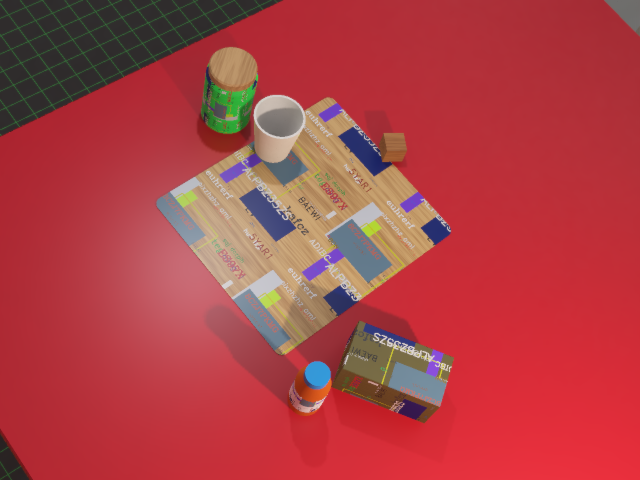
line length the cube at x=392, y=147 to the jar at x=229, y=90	0.25 meters.
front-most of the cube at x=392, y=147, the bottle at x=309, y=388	The bottle.
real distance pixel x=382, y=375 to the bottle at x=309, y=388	0.09 meters.
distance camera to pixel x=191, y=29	2.35 meters.
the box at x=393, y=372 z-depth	1.17 meters.
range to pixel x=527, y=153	1.44 meters.
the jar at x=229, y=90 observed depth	1.27 meters.
